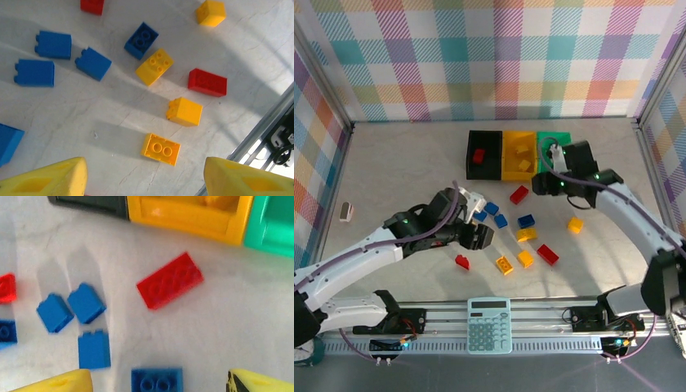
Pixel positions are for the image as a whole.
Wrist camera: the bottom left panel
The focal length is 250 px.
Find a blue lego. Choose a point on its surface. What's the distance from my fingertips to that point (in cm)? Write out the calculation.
Where the fingertips would meet: at (158, 382), depth ≈ 9.3 cm
Blue lego: at (158, 385), depth ≈ 23.6 cm
Ahead = object depth - fingertip depth = 23.6 - 9.3 = 14.3 cm
Right of the fingertips ≈ 0.2 cm
Down from the fingertips ≈ 5.7 cm
Distance = √(ahead² + right² + down²) = √(14.3² + 0.2² + 5.7²) = 15.4 cm
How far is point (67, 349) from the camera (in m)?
0.299
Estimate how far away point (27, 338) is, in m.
0.322
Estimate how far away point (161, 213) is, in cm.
24.9
